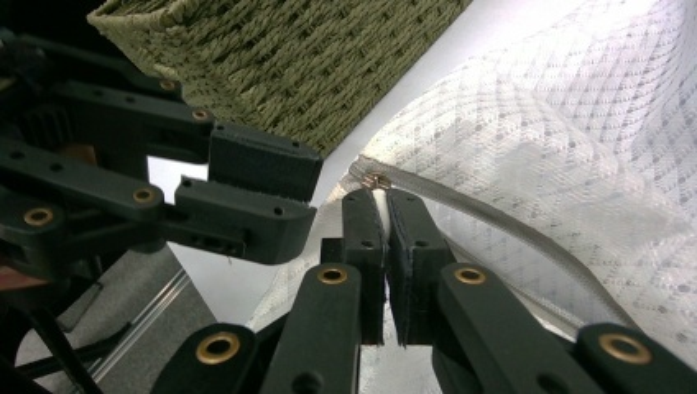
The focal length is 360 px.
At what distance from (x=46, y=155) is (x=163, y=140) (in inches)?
1.41

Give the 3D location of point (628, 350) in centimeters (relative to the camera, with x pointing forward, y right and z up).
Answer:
(5.6, 4.4, -2.4)

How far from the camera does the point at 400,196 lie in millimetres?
96

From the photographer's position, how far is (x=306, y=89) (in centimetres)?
21.7

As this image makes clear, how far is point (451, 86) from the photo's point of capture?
0.116m

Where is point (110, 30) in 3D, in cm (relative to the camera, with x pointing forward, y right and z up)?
(27.6, -18.4, 13.0)

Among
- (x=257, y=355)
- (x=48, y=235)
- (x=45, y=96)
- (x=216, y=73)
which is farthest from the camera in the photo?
(x=216, y=73)

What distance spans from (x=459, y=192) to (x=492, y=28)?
201mm

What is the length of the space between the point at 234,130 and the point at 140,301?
4.287 feet

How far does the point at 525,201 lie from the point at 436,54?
19.5 cm

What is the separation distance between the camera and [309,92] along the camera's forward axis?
218 millimetres

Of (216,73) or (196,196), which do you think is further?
(216,73)

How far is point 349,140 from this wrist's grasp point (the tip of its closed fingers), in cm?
14.0

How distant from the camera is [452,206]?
0.327 ft

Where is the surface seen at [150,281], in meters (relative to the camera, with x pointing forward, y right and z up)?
(1.233, -0.685, -0.295)

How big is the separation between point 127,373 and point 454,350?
127.8 cm

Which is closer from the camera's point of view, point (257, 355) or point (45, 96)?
point (257, 355)

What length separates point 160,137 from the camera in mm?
126

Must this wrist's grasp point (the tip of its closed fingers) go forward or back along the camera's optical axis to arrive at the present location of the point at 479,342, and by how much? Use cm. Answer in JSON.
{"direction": "back", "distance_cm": 5.9}

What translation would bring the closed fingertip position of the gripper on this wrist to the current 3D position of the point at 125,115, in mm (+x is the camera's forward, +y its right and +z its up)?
(7, -84, 34)

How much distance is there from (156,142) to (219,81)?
0.232ft

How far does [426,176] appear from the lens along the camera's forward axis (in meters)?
0.098

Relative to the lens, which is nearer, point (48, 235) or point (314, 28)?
point (48, 235)

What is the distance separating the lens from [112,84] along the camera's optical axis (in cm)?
13.0

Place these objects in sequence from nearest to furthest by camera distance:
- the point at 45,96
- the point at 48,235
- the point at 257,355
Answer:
the point at 257,355
the point at 48,235
the point at 45,96

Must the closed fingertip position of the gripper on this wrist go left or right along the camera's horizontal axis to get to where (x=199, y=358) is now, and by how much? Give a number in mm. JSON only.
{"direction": "left", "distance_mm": 31}

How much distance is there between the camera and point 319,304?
6.1 centimetres
